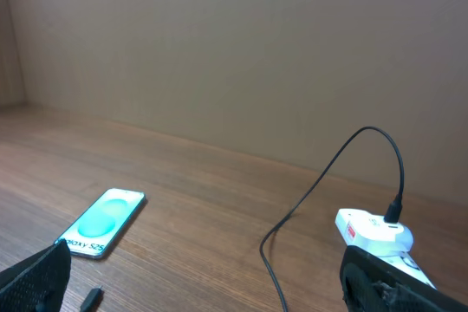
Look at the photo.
The lateral offset of the phone from the gripper fingertips is 0.152 m to the left.
